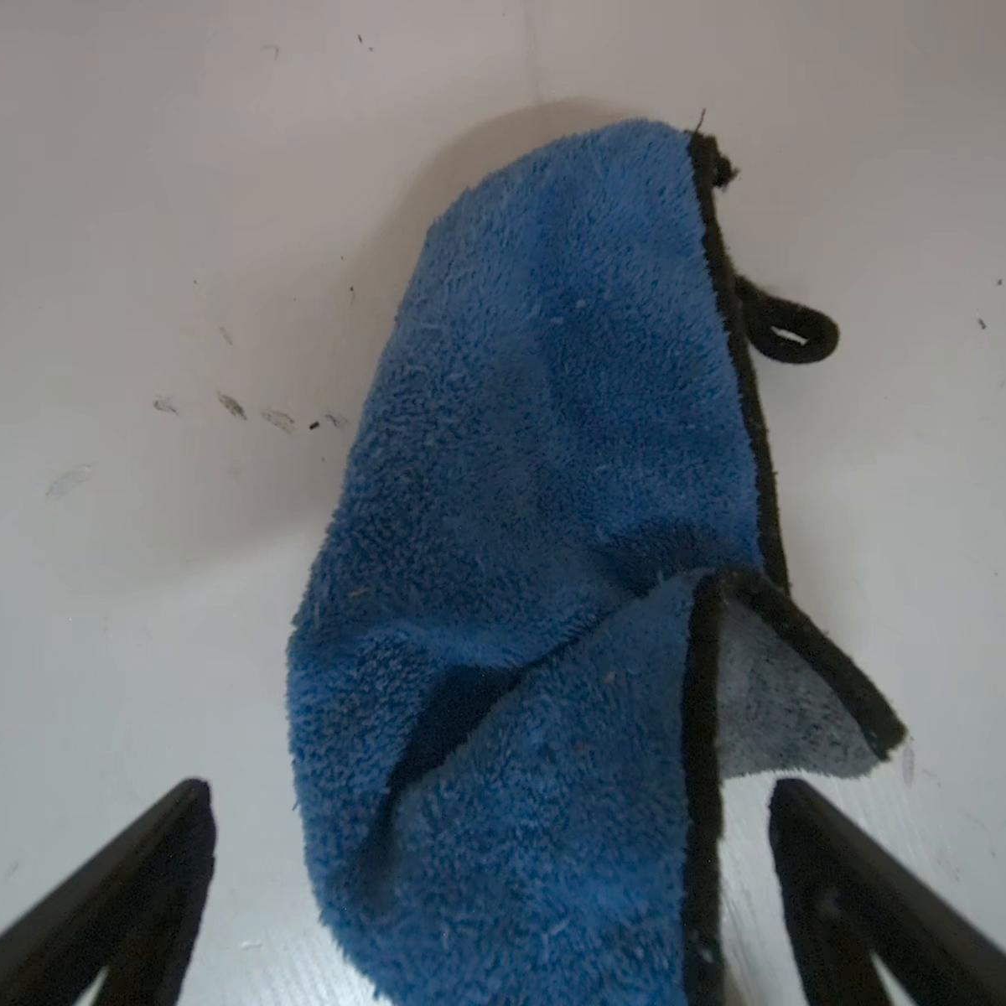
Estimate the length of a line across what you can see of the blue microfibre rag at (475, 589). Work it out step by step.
Real size ≈ 12.5 cm
Edges: (298, 615), (780, 547)
Apparent size = √((780 - 298)² + (615 - 547)²) = 487 px
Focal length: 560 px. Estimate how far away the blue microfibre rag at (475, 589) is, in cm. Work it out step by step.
Distance from the camera = focal length · real size / apparent size = 560 · 12.5 / 487 = 14.4 cm
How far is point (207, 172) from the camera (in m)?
0.18
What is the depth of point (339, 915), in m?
0.12
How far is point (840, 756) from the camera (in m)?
0.13
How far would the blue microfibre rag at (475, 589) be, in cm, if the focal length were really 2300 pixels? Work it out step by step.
Distance from the camera = focal length · real size / apparent size = 2300 · 12.5 / 487 = 59.0 cm
